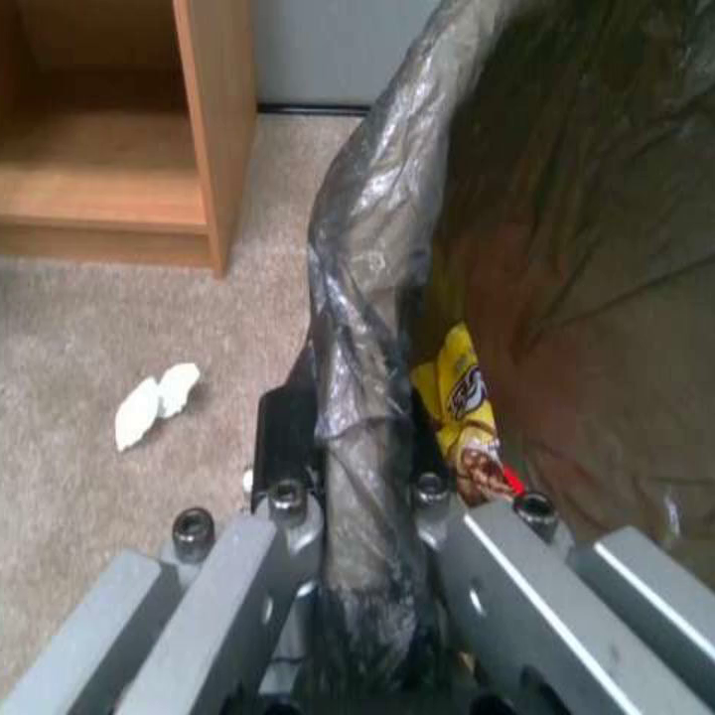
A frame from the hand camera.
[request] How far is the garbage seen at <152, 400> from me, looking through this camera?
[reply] 0.573m
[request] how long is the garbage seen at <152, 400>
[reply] 0.111m
